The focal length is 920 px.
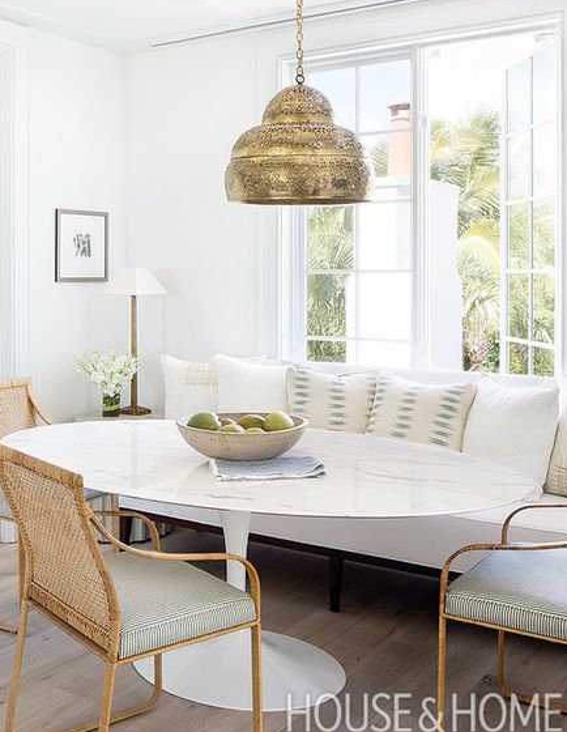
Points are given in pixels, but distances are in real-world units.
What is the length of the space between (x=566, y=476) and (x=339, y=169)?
167 cm

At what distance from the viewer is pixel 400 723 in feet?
8.67

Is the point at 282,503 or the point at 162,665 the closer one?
the point at 282,503

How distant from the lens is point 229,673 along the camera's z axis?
113 inches

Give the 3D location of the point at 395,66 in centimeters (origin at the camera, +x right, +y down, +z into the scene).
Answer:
(52, -141, 432)

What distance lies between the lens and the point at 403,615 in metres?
3.45

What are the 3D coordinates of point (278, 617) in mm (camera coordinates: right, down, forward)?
(-17, 931, 3410)

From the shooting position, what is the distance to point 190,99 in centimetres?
481

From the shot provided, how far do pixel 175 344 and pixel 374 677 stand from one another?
2.48 m

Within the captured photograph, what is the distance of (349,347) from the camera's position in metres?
4.55

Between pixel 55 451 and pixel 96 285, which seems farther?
pixel 96 285

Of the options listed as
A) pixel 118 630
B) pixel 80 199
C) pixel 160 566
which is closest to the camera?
pixel 118 630

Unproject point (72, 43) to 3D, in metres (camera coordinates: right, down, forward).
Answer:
(-1.08, -1.64, 4.69)

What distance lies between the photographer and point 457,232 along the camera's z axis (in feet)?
31.0

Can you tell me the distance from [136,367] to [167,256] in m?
0.65

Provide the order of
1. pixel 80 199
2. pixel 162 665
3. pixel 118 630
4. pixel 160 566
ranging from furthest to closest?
1. pixel 80 199
2. pixel 162 665
3. pixel 160 566
4. pixel 118 630

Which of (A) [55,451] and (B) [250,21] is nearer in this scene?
(A) [55,451]

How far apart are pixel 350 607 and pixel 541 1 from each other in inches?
102

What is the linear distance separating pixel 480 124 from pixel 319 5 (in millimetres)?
5586

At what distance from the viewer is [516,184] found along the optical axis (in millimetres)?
4164

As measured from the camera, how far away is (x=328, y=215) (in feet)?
14.9

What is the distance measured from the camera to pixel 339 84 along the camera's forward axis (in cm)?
447

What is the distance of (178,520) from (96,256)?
1.60 m
